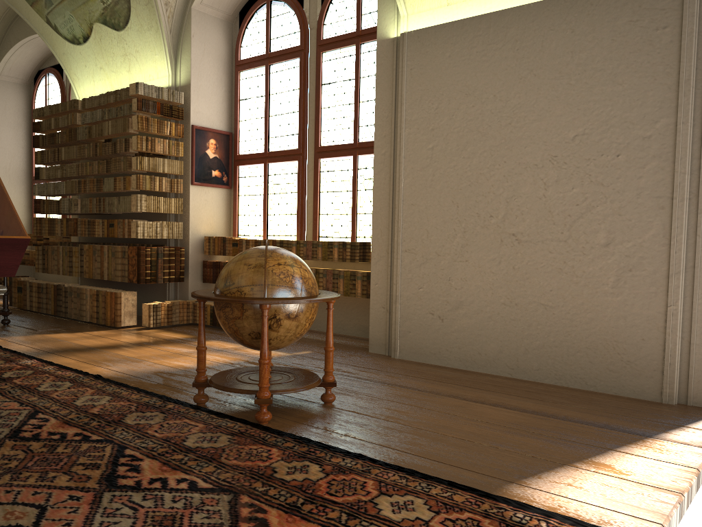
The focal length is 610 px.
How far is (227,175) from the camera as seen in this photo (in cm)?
1083

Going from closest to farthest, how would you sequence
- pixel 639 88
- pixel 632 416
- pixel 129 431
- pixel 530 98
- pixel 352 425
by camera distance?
1. pixel 129 431
2. pixel 352 425
3. pixel 632 416
4. pixel 639 88
5. pixel 530 98

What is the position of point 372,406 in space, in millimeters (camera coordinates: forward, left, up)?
(5366, -191, -1155)

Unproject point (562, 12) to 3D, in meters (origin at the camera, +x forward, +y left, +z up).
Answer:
(6.18, -2.15, 2.67)

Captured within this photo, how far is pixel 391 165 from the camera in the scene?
7.64 metres

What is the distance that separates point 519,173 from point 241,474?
4.41 metres

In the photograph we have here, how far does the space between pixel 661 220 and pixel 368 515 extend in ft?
13.6

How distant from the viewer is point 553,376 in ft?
20.8

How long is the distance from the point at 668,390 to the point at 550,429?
164 centimetres

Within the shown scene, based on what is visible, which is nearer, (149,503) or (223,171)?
(149,503)

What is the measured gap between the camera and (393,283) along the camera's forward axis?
758 centimetres

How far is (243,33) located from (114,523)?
9.36 meters

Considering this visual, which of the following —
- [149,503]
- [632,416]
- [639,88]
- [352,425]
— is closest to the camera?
[149,503]

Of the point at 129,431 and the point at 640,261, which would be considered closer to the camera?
the point at 129,431

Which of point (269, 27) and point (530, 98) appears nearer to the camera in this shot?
point (530, 98)

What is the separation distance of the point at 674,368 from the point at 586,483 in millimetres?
2505

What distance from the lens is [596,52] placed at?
19.7ft

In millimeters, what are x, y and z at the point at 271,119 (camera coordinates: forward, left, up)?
(10227, 1332, 2621)

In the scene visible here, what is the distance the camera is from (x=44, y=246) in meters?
11.6

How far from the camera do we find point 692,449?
4.39 meters

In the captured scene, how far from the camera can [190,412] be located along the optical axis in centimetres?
496

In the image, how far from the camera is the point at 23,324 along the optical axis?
9.62 metres

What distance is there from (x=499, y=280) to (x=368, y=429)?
2757 millimetres
